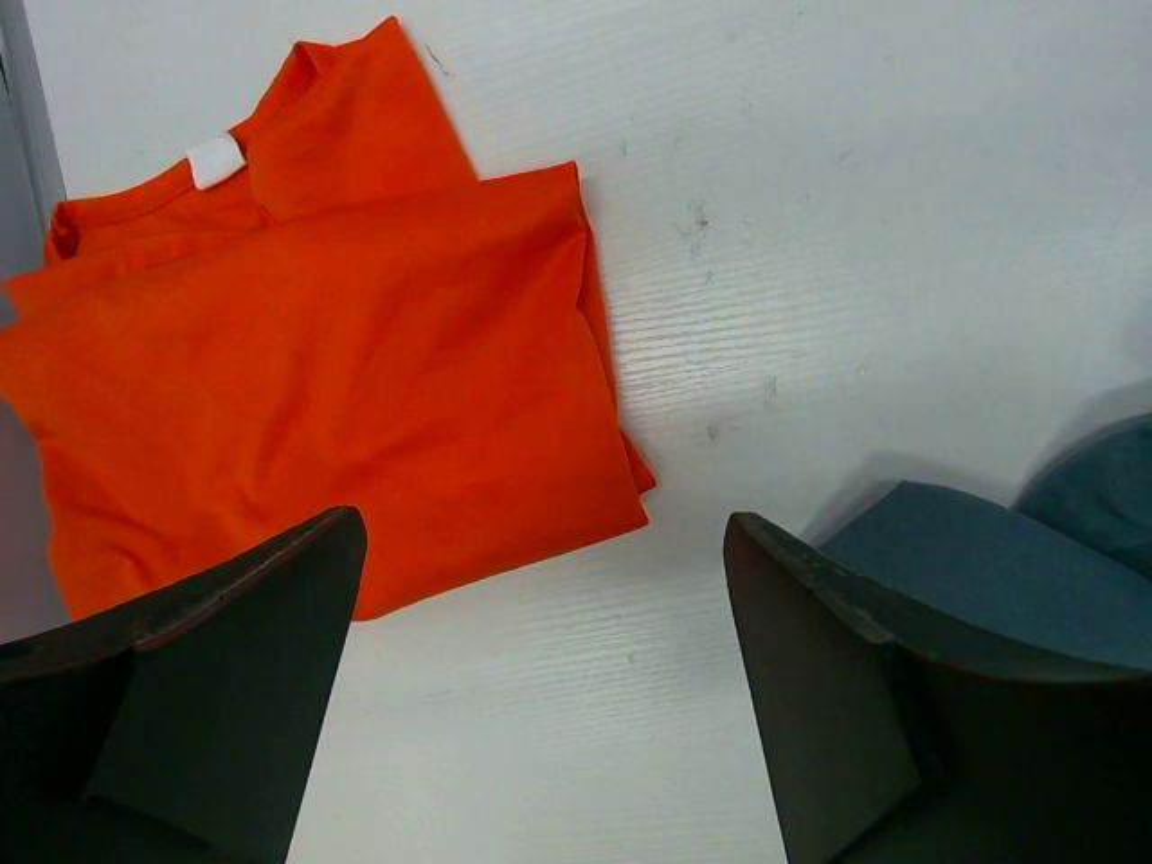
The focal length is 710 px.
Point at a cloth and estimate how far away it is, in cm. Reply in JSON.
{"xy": [362, 324], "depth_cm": 27.9}
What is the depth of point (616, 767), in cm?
30.2
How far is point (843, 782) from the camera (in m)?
0.088
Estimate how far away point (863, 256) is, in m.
0.273
